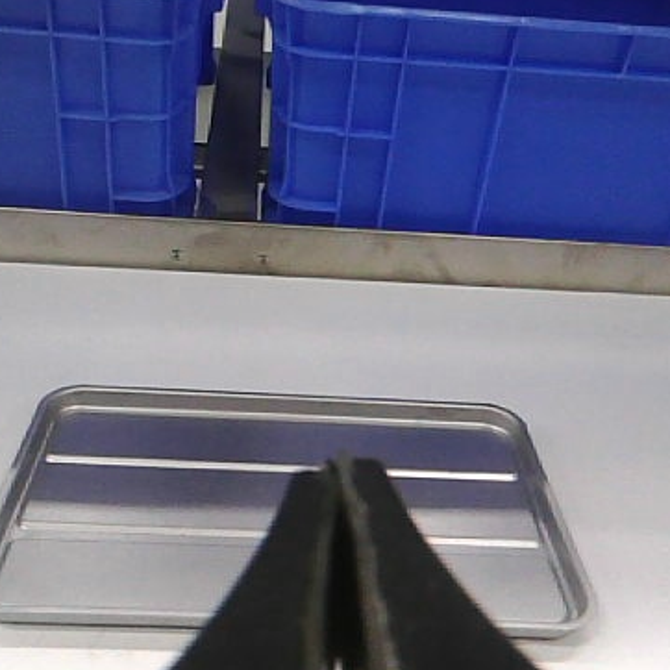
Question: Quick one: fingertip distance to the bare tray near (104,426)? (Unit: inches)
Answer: 12.8

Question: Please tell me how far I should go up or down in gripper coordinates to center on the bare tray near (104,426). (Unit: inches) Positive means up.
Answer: -5.4

